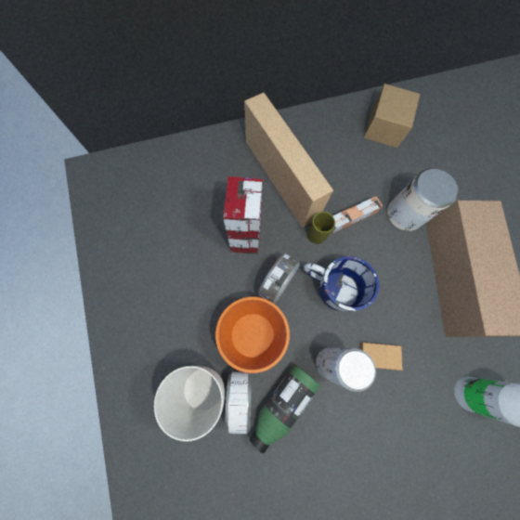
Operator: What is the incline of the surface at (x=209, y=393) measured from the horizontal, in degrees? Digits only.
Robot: 0
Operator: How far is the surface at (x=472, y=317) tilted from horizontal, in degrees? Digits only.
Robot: 90
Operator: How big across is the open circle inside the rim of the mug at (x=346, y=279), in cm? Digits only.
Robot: 8.0
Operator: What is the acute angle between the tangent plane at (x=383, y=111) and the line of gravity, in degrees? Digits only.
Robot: 89
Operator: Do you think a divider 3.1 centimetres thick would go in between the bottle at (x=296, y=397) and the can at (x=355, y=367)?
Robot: No
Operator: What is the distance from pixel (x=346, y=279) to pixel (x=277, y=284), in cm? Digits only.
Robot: 15.8
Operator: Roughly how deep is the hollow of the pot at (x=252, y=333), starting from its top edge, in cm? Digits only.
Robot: 7.8
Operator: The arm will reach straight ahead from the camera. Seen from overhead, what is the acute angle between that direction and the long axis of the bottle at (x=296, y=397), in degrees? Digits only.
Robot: 35
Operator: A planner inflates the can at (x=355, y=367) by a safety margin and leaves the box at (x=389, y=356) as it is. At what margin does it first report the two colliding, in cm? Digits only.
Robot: 2.4
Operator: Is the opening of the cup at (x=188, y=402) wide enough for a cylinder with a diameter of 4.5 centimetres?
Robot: Yes
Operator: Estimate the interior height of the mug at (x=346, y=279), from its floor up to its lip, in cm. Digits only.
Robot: 7.1
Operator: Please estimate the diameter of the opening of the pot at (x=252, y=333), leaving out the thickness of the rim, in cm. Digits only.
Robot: 10.3
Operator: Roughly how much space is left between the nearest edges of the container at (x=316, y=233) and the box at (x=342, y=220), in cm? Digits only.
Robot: 1.0
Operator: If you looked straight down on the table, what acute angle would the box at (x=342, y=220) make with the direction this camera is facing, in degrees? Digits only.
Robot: 60
